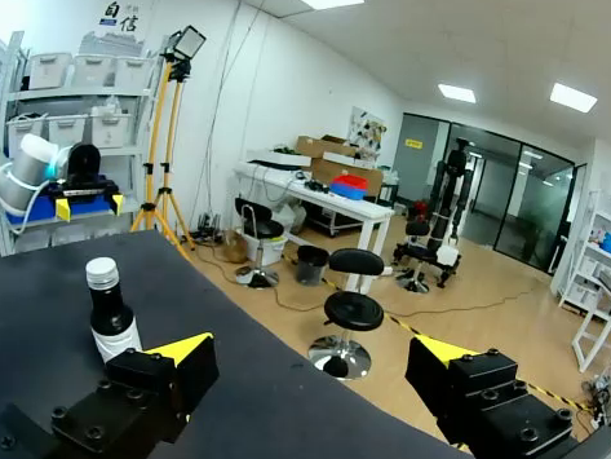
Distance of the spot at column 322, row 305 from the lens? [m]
About 1.923 m.
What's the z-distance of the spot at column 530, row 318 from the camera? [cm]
Somewhere near 199.4 cm.
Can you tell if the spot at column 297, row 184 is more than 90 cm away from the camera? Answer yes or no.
yes
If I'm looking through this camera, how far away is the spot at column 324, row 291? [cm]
211.3 cm.
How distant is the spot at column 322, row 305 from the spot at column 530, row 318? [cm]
It's about 223.5 cm.
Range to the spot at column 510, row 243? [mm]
Around 3893 mm.
